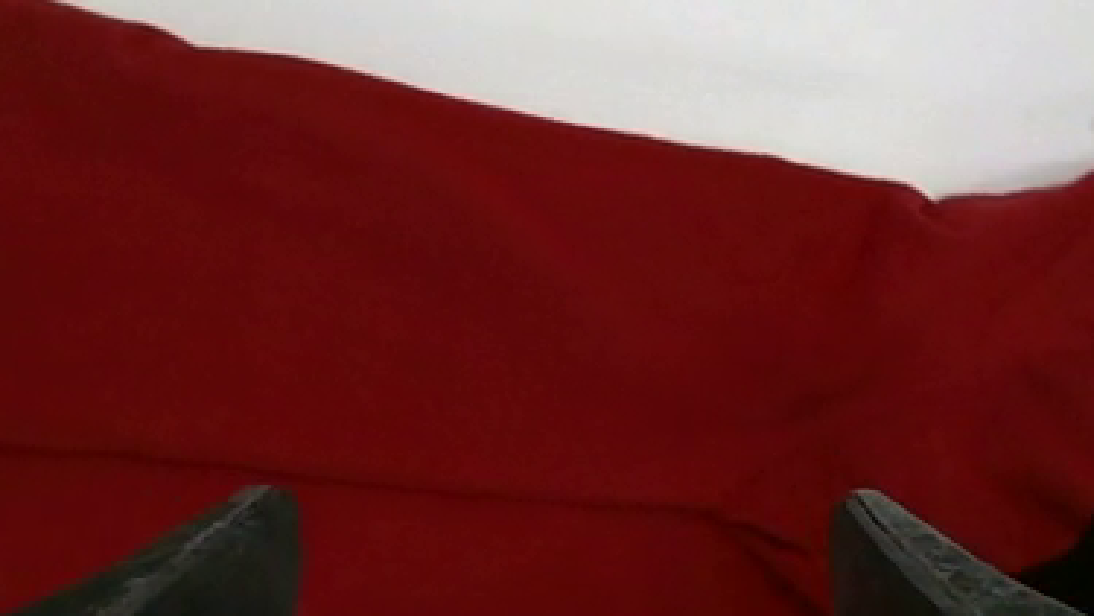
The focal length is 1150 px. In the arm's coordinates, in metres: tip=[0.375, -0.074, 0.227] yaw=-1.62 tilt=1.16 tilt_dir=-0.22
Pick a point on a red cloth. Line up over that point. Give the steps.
Red cloth: at (33, 275)
Where the gripper would land: (336, 592)
Offset right in the image ≈ -0.090 m
Offset up in the image ≈ 0.088 m
Image right, in the arm's axes = (cos(yaw), sin(yaw)) = (cos(-1.62), sin(-1.62)) = (-0.049, -0.999)
Image up, in the arm's axes = (-sin(yaw), cos(yaw)) = (0.999, -0.049)
Move = offset right × image right + offset up × image up = -0.090 × (-0.049, -0.999) + 0.088 × (0.999, -0.049) = (0.092, 0.086) m
Goal = tip + move = (0.375, -0.074) + (0.092, 0.086) = (0.467, 0.012) m
Length of the move = √(0.092² + 0.086²) = 0.126 m
Lined up already (within 0.02 m)? 0.126 ≥ 0.02, so no
